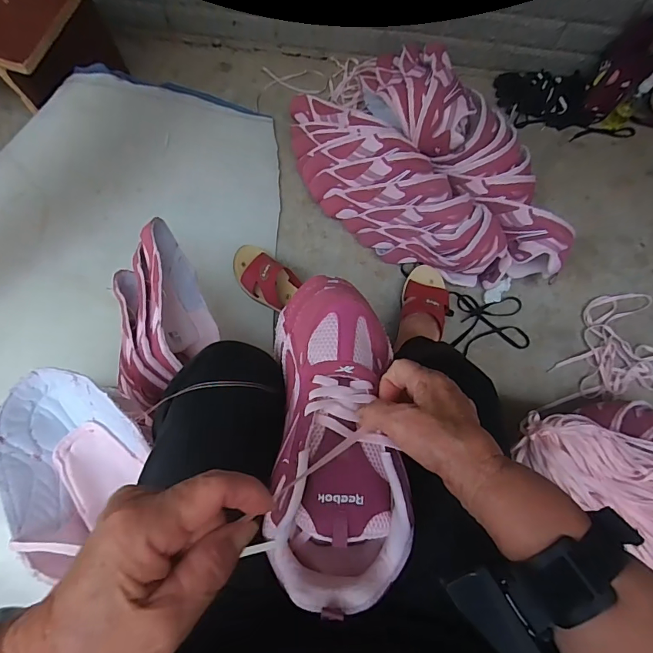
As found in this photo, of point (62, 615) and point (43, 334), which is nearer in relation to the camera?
point (62, 615)

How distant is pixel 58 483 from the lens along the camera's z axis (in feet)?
1.53

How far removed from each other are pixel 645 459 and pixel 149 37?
50.29 inches

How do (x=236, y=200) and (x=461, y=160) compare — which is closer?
(x=461, y=160)

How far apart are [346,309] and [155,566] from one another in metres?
0.24

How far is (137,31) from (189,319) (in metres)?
0.76

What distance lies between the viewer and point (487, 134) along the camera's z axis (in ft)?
2.55

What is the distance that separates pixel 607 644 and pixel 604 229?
2.936 feet

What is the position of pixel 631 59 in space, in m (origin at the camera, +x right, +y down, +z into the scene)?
(0.597, -0.523, 0.838)

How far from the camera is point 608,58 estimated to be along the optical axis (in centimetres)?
85.9

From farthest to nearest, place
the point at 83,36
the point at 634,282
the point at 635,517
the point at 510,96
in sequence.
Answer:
the point at 510,96, the point at 634,282, the point at 83,36, the point at 635,517

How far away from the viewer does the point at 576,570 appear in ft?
0.74

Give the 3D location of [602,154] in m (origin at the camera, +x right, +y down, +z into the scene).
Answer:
(0.599, -0.373, 0.927)

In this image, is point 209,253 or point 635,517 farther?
point 209,253

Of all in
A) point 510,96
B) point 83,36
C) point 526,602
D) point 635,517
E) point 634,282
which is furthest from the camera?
point 510,96

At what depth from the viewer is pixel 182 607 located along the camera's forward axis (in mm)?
183

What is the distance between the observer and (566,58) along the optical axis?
2.969ft

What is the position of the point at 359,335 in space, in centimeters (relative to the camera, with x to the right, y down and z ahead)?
(2.9, 0.8, 37.4)

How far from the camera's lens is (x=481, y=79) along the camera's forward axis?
973 millimetres

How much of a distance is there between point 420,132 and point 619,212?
0.48 m

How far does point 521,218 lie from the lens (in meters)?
0.77

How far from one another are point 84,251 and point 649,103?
122.1cm

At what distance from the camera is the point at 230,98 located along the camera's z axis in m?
0.94
